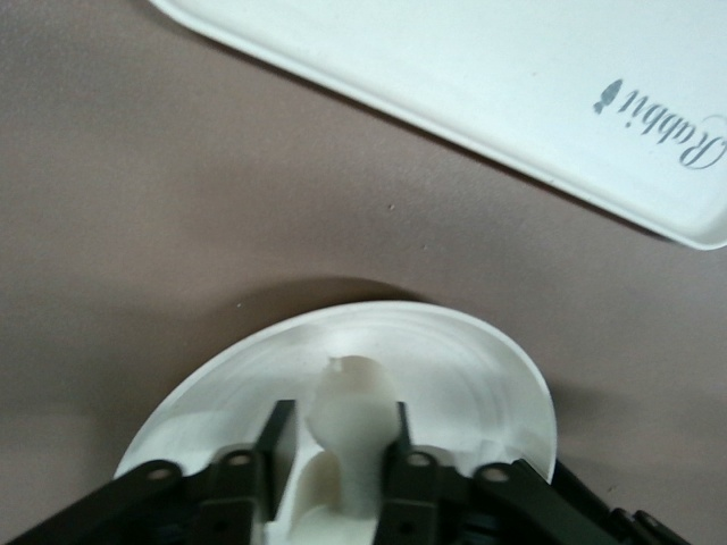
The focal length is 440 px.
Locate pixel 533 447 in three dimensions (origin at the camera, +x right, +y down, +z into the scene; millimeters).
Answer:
(80, 82, 211)

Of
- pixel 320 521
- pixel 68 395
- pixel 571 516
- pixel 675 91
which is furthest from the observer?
pixel 675 91

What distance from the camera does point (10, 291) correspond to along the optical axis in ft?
0.477

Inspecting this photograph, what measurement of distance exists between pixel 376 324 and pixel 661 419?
0.717 feet

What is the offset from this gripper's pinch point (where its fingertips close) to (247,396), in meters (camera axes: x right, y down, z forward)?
(-0.035, -0.017, 0.002)

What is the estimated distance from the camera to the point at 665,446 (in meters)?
0.283

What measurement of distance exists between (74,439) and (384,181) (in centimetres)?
15.5

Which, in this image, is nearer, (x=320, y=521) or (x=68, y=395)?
(x=320, y=521)

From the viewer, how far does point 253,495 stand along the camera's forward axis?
96 millimetres

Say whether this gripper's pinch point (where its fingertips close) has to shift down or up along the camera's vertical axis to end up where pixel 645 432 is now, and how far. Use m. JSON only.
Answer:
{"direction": "down", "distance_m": 0.034}

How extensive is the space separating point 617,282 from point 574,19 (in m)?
0.127

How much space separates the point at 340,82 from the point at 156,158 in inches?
2.65

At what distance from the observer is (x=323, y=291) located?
0.587 feet

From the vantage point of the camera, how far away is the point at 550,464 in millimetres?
212

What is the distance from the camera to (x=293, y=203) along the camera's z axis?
165mm

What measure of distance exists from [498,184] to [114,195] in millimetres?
147

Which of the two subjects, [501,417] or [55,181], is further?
[501,417]

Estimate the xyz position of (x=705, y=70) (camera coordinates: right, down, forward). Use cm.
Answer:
(15.2, -9.2, 19.6)

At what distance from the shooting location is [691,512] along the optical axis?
317 mm

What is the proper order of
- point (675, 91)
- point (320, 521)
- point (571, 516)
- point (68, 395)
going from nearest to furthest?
point (571, 516)
point (320, 521)
point (68, 395)
point (675, 91)

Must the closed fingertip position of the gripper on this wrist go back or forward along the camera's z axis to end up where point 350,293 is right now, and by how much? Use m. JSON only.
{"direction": "forward", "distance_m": 0.019}

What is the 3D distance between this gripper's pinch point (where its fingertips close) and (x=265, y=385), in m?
0.036

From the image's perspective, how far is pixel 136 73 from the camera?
137 mm

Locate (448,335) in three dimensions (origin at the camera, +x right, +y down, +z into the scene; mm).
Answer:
(34, 24, 185)

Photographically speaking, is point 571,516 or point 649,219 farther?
point 649,219

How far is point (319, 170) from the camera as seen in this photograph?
0.164 m
